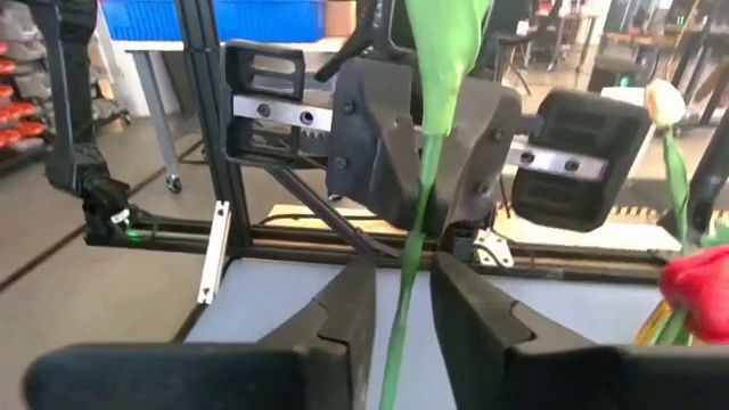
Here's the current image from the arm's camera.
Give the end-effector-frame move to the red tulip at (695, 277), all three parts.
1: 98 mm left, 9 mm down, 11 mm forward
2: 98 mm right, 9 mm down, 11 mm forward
2
